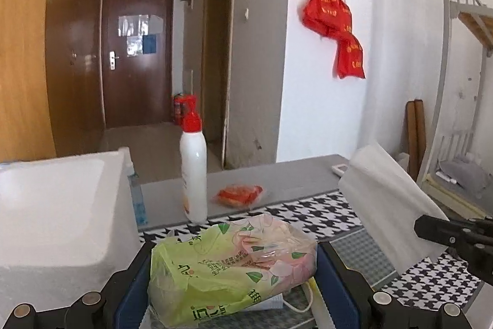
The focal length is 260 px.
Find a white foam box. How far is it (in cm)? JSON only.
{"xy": [25, 248], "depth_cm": 11.8}
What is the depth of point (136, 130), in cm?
339.1
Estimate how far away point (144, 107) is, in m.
3.587
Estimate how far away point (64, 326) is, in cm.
5.6
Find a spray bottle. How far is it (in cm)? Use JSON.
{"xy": [192, 142], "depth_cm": 37.0}
